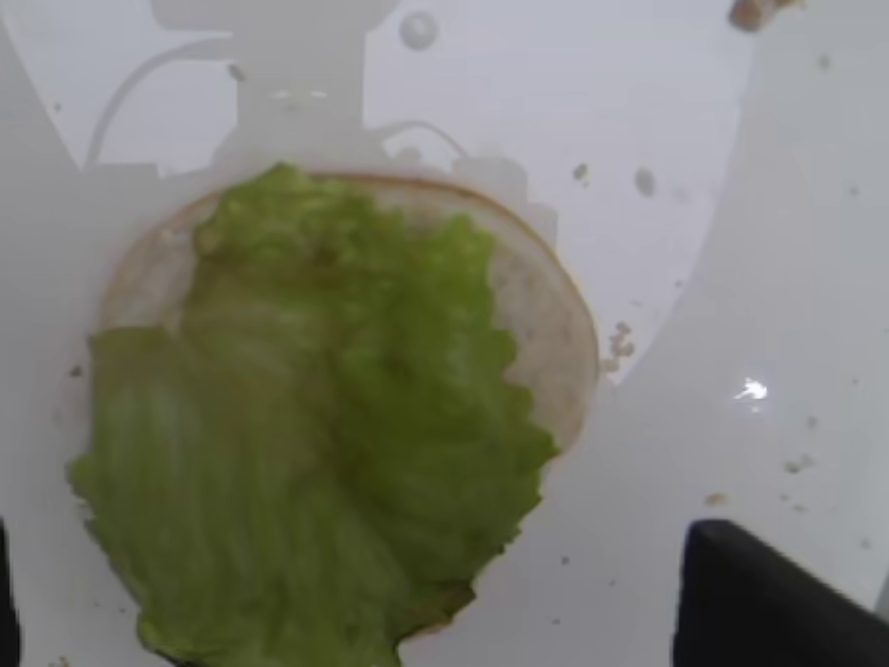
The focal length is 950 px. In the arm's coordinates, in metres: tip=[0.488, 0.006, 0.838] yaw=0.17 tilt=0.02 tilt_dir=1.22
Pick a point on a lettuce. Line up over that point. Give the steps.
Lettuce: pixel (306, 475)
Going straight down, the gripper lands at: (342, 449)
Error right in the picture ≈ -0.006 m
Error up in the picture ≈ -0.005 m
Picture right, in the arm's axes = (cos(yaw), sin(yaw)) = (cos(0.17), sin(0.17)) = (0.986, 0.169)
Picture up, in the arm's axes = (-sin(yaw), cos(yaw)) = (-0.169, 0.986)
Move = error right × picture right + error up × picture up = -0.006 × (0.986, 0.169) + (-0.005) × (-0.169, 0.986) = (-0.005, -0.006) m
Goal = tip + move = (0.488, 0.006) + (-0.005, -0.006) = (0.483, 0.000) m
Length of the move = √((-0.005)² + (-0.006)²) = 0.008 m
Lined up to begin with (within 0.02 m)? 0.008 < 0.02, so yes
